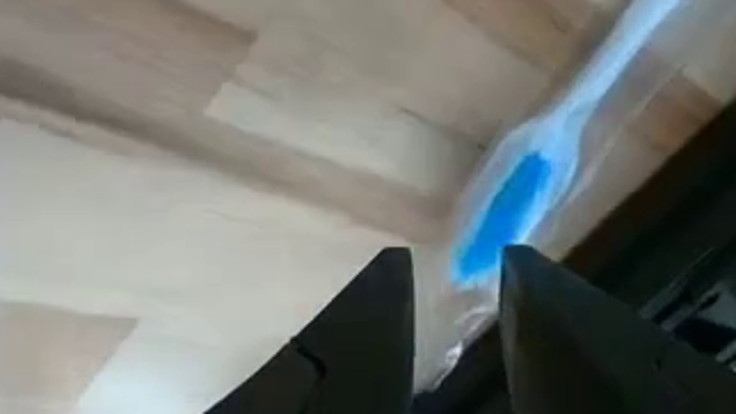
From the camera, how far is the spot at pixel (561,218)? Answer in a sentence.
The depth is 6.2 in.

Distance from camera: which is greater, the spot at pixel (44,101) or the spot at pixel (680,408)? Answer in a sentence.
That's the spot at pixel (44,101).

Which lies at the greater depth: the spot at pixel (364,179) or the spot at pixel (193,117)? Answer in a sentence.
The spot at pixel (364,179) is the more distant one.

